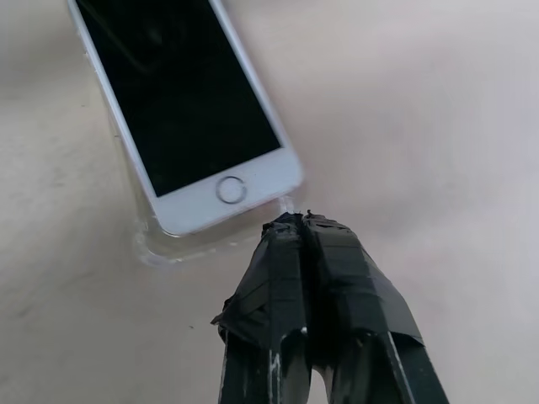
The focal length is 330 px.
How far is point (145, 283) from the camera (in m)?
0.121
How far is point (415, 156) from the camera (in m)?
0.147
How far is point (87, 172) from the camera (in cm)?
13.0
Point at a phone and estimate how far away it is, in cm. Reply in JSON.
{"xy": [208, 146], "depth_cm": 12.3}
